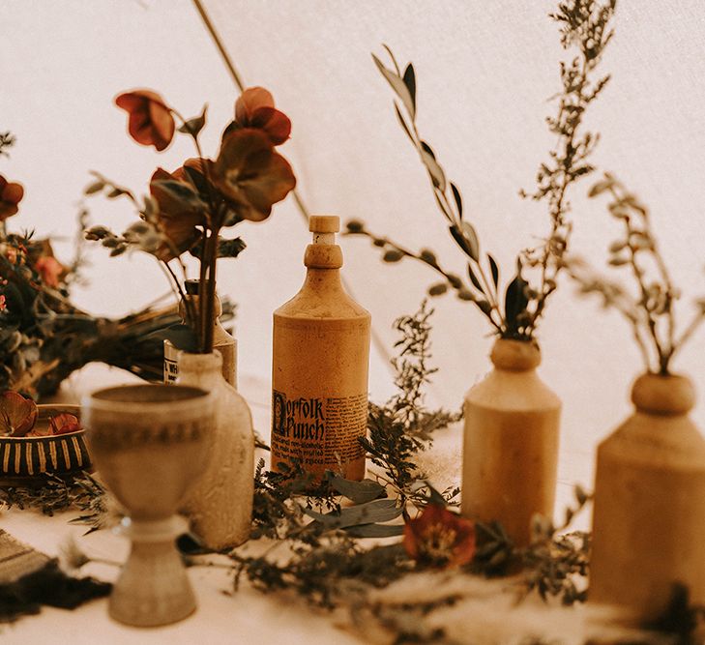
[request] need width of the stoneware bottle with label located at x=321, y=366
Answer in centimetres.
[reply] About 8.2 cm
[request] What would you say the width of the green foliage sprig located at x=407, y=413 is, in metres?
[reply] About 0.083 m
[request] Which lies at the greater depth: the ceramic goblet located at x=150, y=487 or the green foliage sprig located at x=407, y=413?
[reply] The green foliage sprig
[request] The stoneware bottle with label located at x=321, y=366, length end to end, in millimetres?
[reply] About 227 mm
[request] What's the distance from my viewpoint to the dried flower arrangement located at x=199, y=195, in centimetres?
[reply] About 89.0 cm
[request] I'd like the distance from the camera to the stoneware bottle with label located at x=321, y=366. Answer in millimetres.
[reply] About 1012 mm
